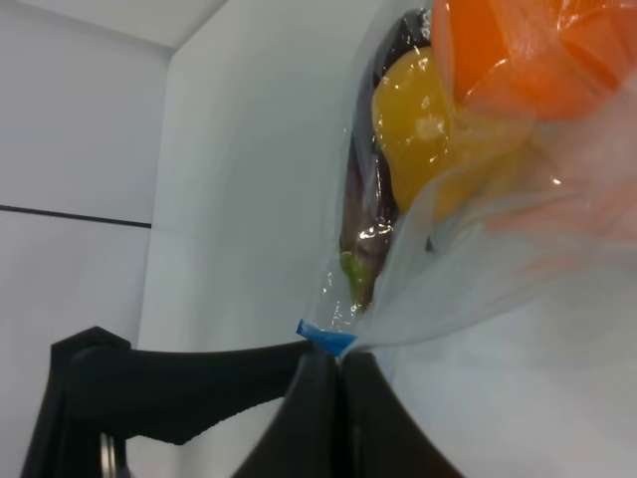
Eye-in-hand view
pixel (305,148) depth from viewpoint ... 470 mm.
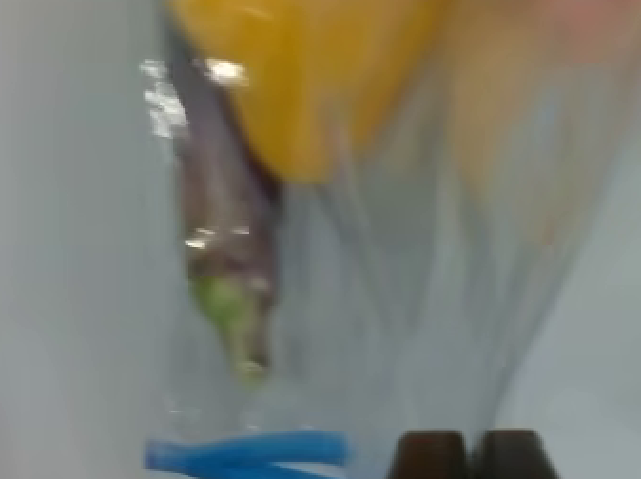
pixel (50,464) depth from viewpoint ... 570 mm.
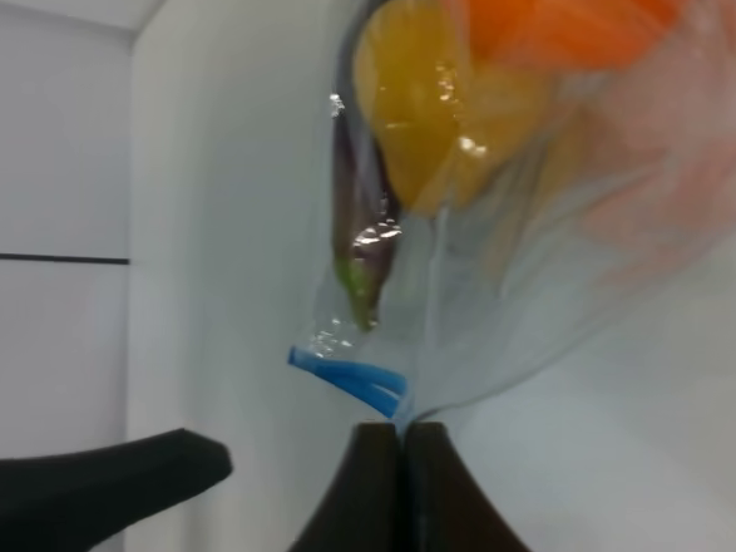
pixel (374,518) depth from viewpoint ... 88 mm.
